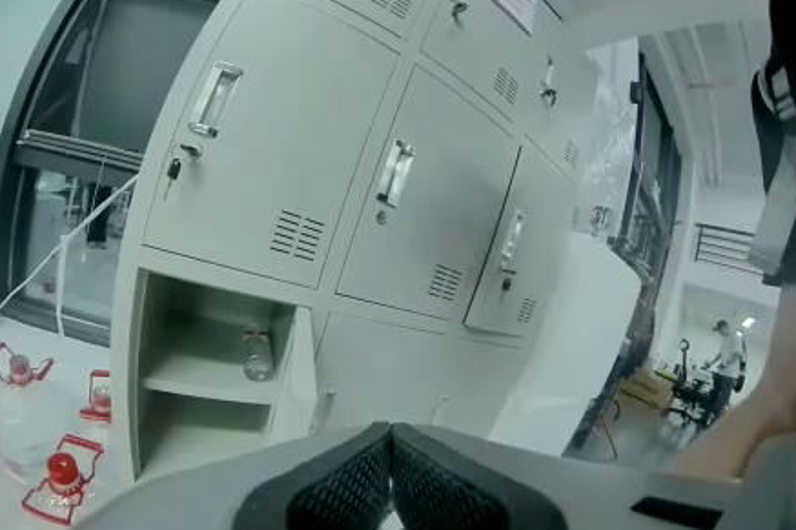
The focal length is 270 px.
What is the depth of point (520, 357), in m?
0.72
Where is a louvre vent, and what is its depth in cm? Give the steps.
Position in the image: (299, 234)
Endpoints: (274, 229), (319, 242)
Apparent size = sqrt((319 - 274)^2 + (242 - 229)^2) = 47 px
Actual size: about 7.0 cm
Depth = focal length * actual size / apparent size = 270 * 7.0 / 47 = 40.2 cm
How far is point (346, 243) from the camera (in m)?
0.43
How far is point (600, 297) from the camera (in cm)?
74.6
